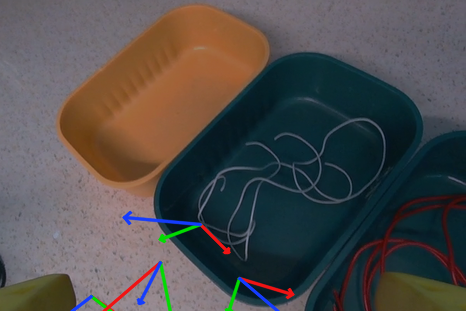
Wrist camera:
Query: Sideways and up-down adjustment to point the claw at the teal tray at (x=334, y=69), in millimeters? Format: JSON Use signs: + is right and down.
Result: {"right_mm": 117, "down_mm": -33}
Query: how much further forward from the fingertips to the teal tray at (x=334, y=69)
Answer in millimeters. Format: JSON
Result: {"estimate_mm": 264}
